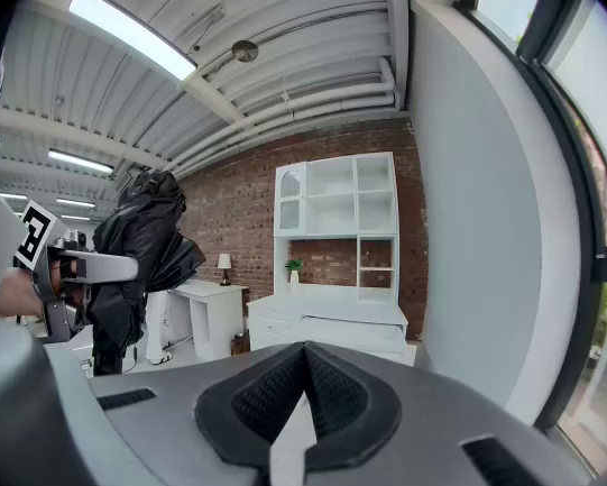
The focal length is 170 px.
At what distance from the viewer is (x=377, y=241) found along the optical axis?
1492 millimetres

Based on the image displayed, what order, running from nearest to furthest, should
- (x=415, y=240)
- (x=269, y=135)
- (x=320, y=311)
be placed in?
1. (x=320, y=311)
2. (x=415, y=240)
3. (x=269, y=135)

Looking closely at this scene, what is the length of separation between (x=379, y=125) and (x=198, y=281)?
3.029 m

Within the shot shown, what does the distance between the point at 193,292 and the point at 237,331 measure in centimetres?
66.0

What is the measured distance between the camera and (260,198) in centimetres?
204.3

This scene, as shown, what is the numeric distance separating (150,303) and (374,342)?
1805 millimetres

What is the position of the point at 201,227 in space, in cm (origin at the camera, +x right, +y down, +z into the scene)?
(-159.7, -26.6, 243.5)

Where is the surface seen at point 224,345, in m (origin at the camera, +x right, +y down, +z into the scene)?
(-0.831, 1.062, 1.506)

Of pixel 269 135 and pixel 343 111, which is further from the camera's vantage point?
pixel 269 135

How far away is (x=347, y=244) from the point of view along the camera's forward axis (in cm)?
159.9

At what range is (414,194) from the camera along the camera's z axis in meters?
1.419

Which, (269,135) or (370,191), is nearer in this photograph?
(370,191)

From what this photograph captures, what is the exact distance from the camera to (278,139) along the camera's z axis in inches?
80.87

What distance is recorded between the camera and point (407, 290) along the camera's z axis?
1357 mm

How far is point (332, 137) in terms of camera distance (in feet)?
5.848

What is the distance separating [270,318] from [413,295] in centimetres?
124.7

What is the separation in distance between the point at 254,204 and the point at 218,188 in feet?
2.681

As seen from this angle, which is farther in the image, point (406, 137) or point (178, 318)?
point (178, 318)

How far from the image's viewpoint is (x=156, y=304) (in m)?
1.218

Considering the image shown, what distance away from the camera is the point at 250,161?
7.170 ft

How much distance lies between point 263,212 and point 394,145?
5.359 ft

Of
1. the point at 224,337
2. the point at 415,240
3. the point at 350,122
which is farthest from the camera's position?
the point at 350,122

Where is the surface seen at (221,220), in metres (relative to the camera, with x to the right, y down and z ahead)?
(-1.156, -0.329, 2.270)
